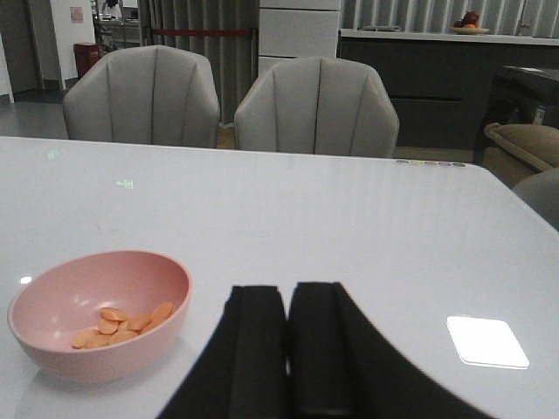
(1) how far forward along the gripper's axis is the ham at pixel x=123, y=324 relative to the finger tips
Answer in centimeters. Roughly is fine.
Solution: 21 cm
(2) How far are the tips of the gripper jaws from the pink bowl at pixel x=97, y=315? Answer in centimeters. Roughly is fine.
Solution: 31 cm
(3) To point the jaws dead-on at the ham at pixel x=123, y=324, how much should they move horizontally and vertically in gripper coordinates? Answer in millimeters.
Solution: Left: 135 mm, down: 158 mm
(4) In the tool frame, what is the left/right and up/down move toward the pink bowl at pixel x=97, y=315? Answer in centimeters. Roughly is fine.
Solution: Left: 16 cm, down: 15 cm
